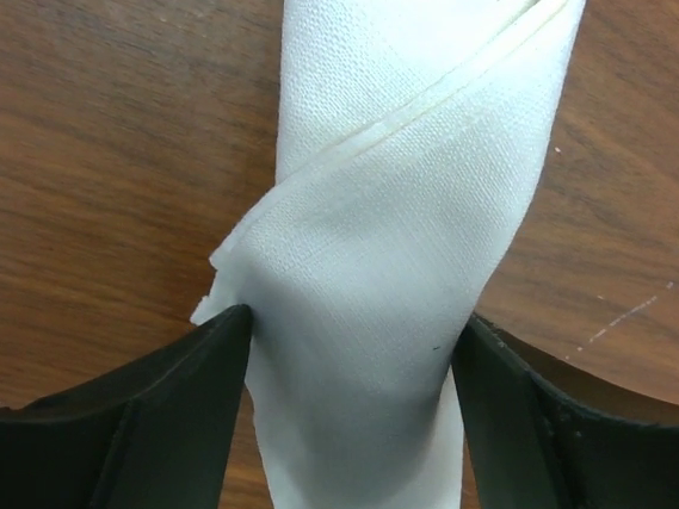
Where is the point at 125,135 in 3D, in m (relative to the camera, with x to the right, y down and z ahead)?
(-0.061, -0.034, 0.134)

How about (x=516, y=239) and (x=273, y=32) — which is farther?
(x=516, y=239)

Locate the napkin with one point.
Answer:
[401, 204]

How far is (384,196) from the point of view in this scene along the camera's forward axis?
0.110m

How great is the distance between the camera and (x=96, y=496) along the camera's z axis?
0.063 m

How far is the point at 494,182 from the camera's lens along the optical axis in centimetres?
10.9

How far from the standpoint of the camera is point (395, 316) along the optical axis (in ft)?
0.388

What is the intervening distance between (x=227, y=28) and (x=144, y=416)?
0.333ft

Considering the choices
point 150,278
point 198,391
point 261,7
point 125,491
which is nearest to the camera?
point 125,491

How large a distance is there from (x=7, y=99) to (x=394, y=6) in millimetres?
107

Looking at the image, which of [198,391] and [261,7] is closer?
[198,391]

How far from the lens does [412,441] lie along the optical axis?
131mm

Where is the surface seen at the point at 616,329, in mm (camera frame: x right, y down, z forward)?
(99, 27, 163)

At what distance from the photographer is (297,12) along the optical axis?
10.7cm

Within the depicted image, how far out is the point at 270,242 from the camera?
0.118 metres

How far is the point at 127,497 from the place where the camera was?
7.0 centimetres

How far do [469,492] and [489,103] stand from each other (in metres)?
0.153

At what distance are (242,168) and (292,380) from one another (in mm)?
63
